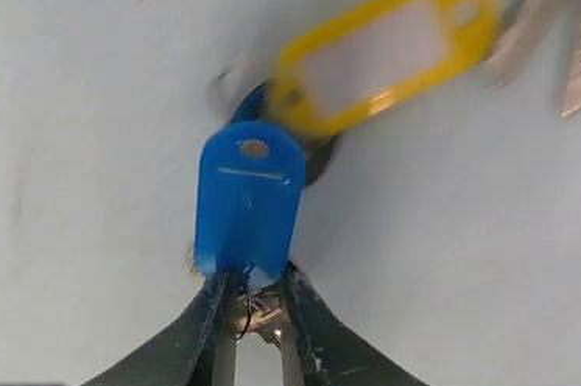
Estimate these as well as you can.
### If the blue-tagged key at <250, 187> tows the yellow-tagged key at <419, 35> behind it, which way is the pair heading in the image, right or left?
left

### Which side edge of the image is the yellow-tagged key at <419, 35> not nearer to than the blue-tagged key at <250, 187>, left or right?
left

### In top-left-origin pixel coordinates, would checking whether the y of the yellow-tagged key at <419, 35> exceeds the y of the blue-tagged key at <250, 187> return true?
no

